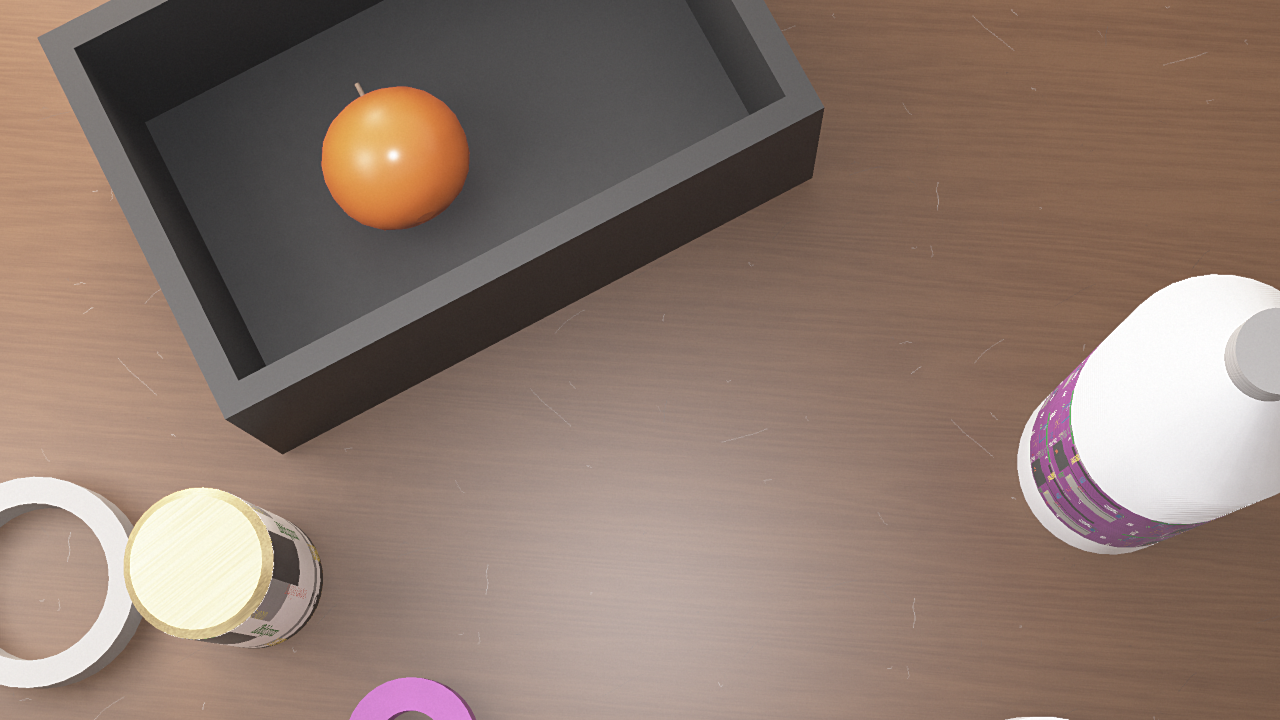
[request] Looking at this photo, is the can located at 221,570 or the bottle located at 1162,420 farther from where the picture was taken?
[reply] can
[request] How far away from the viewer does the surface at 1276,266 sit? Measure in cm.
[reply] 101.0
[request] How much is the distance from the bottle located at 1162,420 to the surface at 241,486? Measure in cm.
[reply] 47.4
